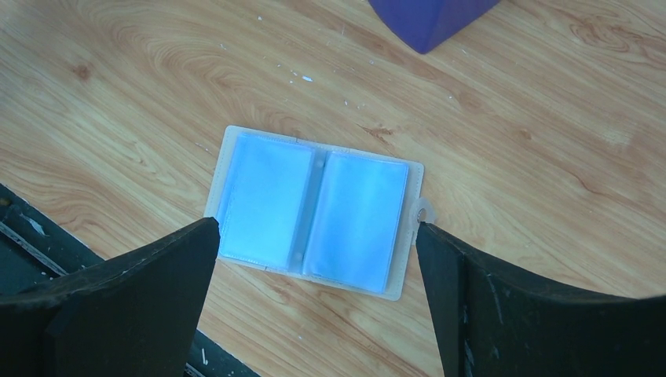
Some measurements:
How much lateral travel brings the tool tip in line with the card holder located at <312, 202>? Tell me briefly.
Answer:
Best guess: 7 millimeters to the left.
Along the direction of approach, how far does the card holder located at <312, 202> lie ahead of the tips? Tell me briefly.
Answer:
The card holder located at <312, 202> is 70 millimeters ahead.
